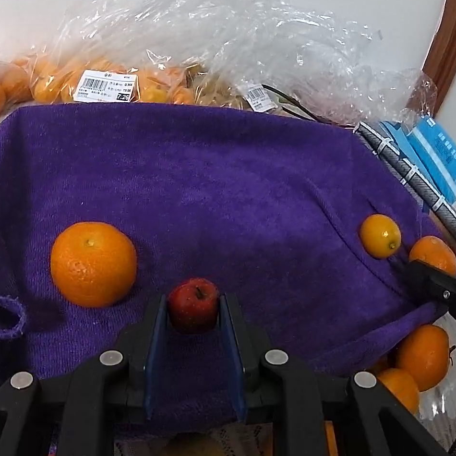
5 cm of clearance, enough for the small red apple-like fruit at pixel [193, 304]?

Yes

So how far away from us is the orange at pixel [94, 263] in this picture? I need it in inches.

4.6 in

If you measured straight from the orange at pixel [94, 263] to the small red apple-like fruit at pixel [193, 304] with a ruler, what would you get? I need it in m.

0.045 m

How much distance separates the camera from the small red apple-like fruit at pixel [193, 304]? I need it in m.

0.107 m

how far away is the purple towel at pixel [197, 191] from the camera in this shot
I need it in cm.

20.2 cm

